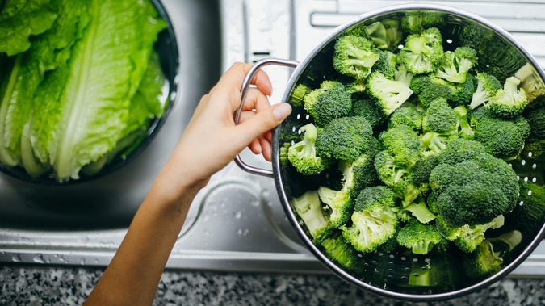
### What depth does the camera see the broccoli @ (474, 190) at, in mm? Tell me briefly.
From the lens, the broccoli @ (474, 190) is about 478 millimeters away.

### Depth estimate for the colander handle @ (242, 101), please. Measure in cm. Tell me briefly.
Relative to the camera, the colander handle @ (242, 101) sits at a depth of 49.6 centimeters.

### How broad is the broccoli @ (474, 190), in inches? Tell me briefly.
The broccoli @ (474, 190) has a width of 2.7 inches.

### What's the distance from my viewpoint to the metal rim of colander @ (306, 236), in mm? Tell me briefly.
The camera sees the metal rim of colander @ (306, 236) at a depth of 490 millimeters.

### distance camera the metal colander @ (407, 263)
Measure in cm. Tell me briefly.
The z-distance from the camera to the metal colander @ (407, 263) is 53.3 centimeters.

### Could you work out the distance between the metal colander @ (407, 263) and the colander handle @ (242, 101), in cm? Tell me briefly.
The estimated distance from the colander handle @ (242, 101) to the metal colander @ (407, 263) is 21.1 centimeters.

